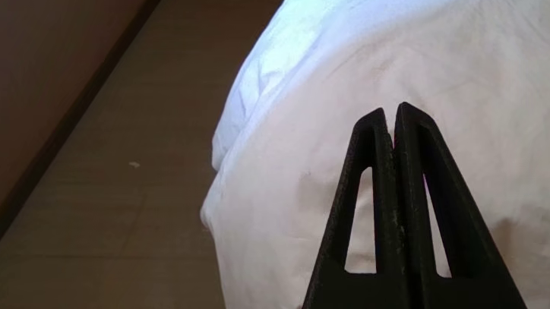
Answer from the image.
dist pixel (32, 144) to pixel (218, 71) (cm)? around 52.4 centimetres
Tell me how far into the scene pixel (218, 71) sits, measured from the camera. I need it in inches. around 58.9 inches
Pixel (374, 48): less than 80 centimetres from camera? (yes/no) yes
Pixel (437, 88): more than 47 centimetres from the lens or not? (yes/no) no
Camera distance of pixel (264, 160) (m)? around 0.439 metres
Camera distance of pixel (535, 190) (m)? around 0.312 metres
